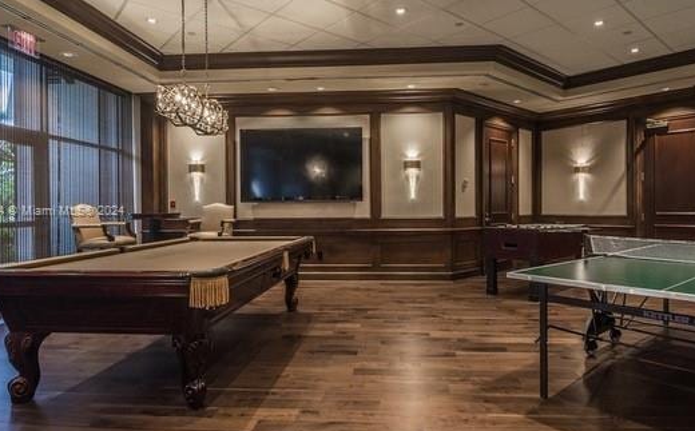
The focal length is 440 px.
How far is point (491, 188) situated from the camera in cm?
744

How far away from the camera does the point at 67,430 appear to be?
94.9 inches

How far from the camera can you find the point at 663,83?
633cm

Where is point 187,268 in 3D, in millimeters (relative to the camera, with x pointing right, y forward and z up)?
(-940, 2670, -315)

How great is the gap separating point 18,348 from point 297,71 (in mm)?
4585

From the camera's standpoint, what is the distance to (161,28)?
5324mm

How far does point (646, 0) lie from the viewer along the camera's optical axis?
14.5ft

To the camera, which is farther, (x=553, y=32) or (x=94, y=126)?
(x=94, y=126)

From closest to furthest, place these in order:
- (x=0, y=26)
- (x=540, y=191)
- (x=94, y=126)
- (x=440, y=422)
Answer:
(x=440, y=422)
(x=0, y=26)
(x=94, y=126)
(x=540, y=191)

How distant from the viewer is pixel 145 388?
9.60ft

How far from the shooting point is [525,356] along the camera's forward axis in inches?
132

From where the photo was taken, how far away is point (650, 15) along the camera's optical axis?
4743 mm

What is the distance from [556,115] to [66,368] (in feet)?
26.7

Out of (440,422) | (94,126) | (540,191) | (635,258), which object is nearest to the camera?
(440,422)

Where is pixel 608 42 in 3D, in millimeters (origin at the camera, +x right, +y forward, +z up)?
(3358, 5529, 2232)

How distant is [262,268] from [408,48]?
158 inches

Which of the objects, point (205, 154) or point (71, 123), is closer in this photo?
point (71, 123)

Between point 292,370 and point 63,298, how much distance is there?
150cm

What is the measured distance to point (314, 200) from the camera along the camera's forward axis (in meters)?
6.95

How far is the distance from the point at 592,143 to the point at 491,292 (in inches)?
154

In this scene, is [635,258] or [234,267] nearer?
[234,267]

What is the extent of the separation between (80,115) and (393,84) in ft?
13.9

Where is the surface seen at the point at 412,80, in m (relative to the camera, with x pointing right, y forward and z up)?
(0.92, 6.19, 1.90)
